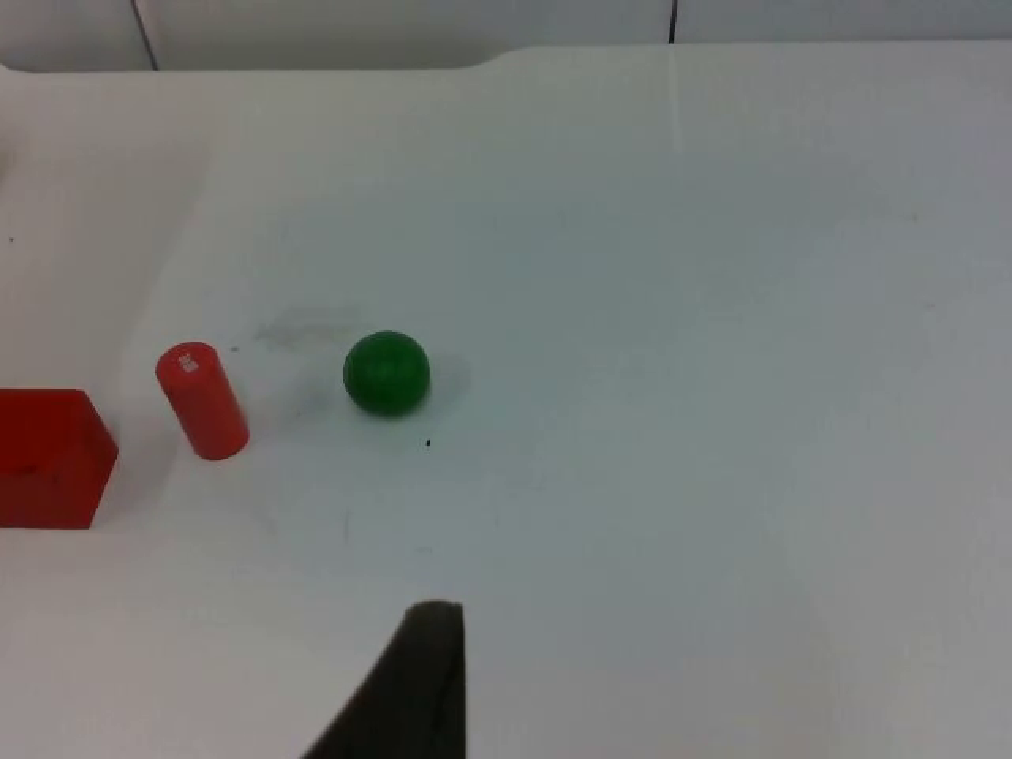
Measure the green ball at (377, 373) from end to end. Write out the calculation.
Real size ≈ 4.3 cm
Endpoints: (343, 373), (429, 373)
Size in the image = 429 − 343 = 86 px
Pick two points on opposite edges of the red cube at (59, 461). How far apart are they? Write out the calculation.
Real size ≈ 6.5 cm
Endpoints: (59, 389), (59, 527)
Size in the image = 527 − 389 = 138 px
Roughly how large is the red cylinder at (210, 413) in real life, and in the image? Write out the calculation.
Real size ≈ 6.2 cm
Endpoints: (176, 345), (231, 454)
Size in the image = √((231 − 176)² + (454 − 345)²) = 122 px
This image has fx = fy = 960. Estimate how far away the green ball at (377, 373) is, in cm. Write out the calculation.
Distance from the camera = focal length × real size ÷ size in the image = 960 × 4.3 ÷ 86 = 48.0 cm
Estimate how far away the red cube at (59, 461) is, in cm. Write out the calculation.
Distance from the camera = focal length × real size ÷ size in the image = 960 × 6.5 ÷ 138 = 45.2 cm
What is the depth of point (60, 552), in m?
0.453
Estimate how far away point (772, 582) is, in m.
0.427
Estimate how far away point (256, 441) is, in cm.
49.1
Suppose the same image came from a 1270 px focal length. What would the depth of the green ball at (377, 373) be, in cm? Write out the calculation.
Distance from the camera = focal length × real size ÷ size in the image = 1270 × 4.3 ÷ 86 = 63.5 cm
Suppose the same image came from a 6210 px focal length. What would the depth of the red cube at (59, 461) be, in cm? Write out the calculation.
Distance from the camera = focal length × real size ÷ size in the image = 6210 × 6.5 ÷ 138 = 292.5 cm
